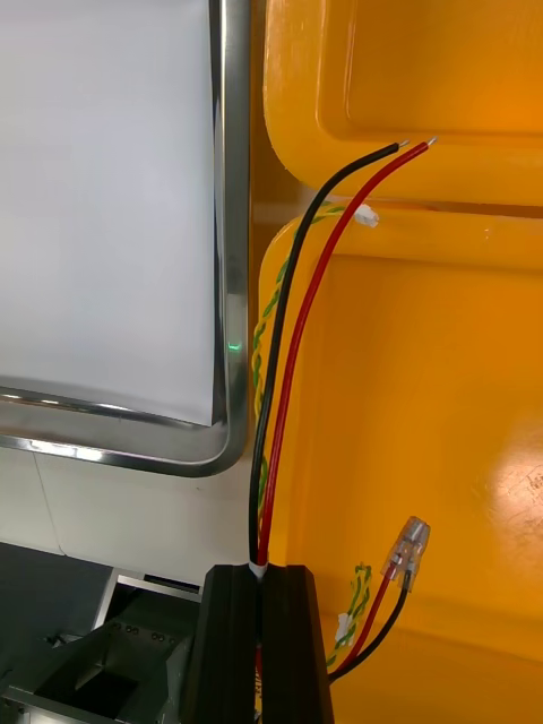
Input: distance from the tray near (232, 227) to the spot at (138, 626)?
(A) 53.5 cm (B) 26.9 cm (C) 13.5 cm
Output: (A)
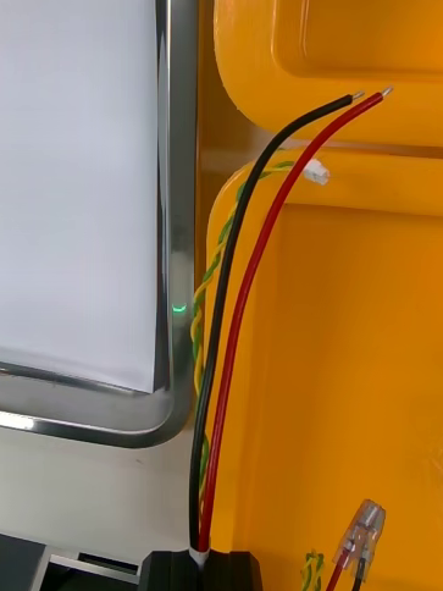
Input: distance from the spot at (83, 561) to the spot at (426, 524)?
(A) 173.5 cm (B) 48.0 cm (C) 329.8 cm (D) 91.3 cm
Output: (B)
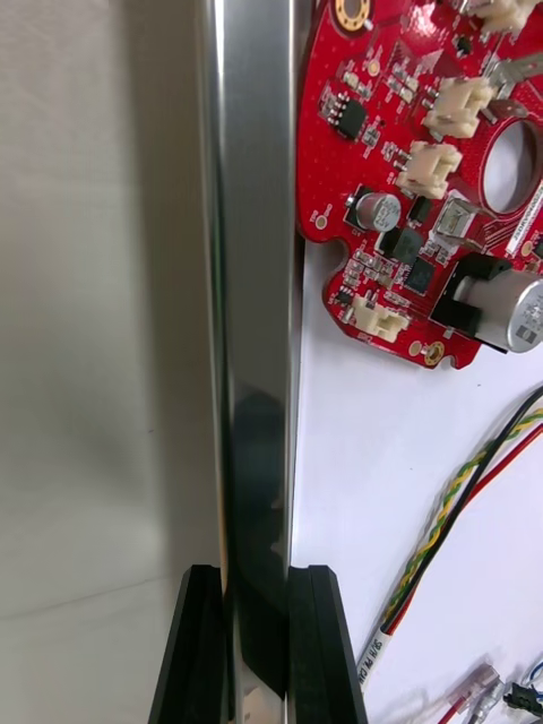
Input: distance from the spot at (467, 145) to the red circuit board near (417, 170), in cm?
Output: 1.4 cm
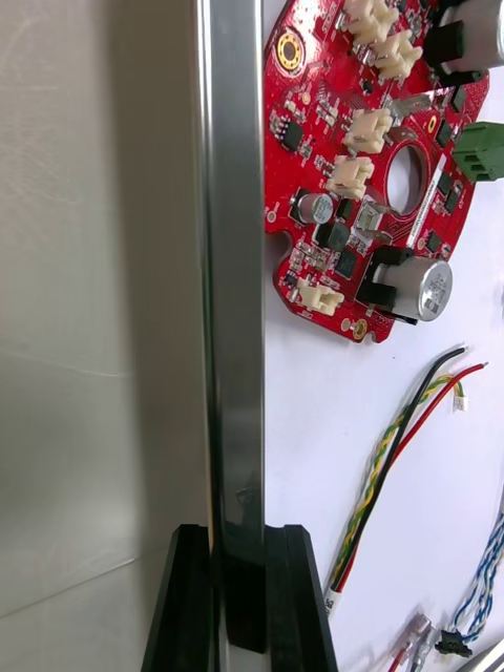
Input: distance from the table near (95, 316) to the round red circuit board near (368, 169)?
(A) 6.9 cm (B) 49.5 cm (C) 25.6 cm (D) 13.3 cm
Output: (A)
